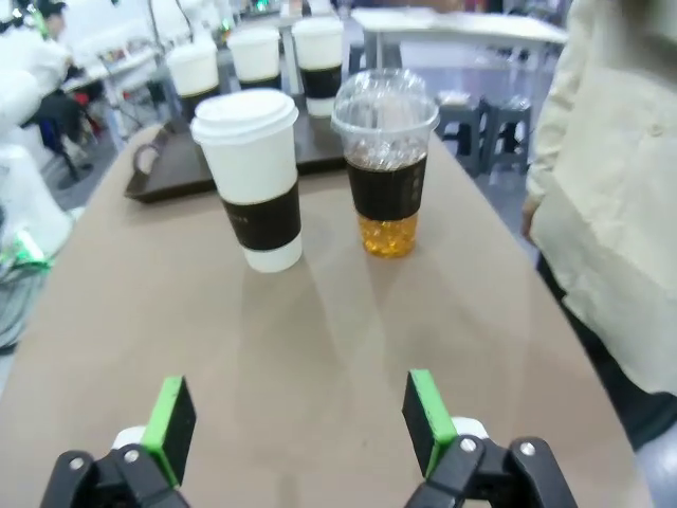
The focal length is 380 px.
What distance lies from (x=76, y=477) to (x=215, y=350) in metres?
0.265

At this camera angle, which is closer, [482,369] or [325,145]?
[482,369]

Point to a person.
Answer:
(603, 212)

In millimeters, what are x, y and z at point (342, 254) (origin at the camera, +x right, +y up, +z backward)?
(3, 10, -402)

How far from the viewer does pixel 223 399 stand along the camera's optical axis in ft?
0.946

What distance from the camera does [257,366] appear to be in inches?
12.20

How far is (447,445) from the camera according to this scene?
0.090 meters

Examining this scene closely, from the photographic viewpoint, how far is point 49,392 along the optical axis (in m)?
0.292

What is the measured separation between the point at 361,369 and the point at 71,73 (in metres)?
2.762

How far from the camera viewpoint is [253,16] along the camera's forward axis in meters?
2.181

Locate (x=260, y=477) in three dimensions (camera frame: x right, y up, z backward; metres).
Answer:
(-0.056, -0.152, -0.240)

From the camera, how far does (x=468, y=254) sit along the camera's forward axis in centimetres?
38.9

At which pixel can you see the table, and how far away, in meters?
(317, 316), 0.345 meters

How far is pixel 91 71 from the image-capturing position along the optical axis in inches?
66.59

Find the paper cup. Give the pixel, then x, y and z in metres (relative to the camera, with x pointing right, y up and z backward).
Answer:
(254, 176), at (-0.070, 0.072, -0.304)

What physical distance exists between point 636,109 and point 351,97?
0.294m

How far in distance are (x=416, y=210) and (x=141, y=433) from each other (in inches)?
12.43

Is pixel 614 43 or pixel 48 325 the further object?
pixel 48 325

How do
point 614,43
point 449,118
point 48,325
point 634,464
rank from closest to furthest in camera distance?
point 634,464 < point 614,43 < point 48,325 < point 449,118

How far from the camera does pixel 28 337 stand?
344mm
